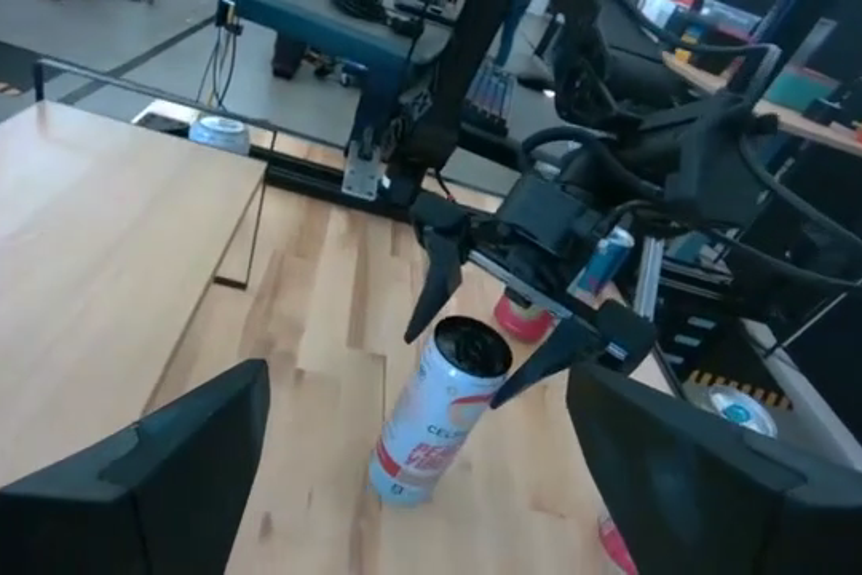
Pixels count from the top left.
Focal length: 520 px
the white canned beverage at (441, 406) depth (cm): 34.0
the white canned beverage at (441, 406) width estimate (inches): 2.0
